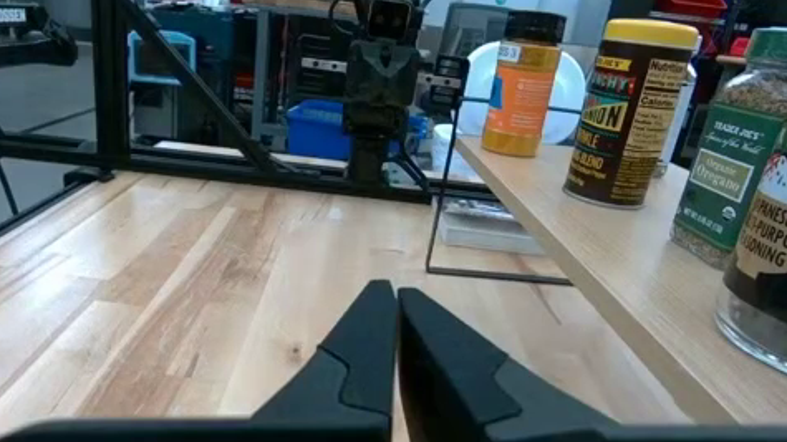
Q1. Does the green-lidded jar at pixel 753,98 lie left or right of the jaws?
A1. right

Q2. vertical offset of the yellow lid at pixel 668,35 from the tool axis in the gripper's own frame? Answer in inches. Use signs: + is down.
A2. -1.8

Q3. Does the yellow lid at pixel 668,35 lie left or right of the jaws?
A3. right

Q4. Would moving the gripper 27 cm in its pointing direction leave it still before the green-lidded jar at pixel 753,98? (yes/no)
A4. no

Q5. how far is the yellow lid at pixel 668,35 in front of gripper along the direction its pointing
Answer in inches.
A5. 8.4

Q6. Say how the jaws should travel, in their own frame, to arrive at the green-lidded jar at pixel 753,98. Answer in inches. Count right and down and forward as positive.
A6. (6.7, -0.8, 5.7)

